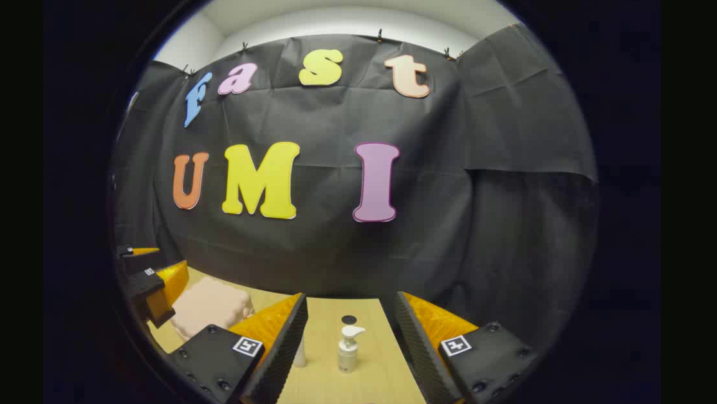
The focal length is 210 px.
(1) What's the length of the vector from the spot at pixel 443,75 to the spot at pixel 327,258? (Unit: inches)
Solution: Roughly 42.1 inches
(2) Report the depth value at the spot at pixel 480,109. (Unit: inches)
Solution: Roughly 29.6 inches
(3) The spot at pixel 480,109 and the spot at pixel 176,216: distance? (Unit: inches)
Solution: Roughly 59.5 inches
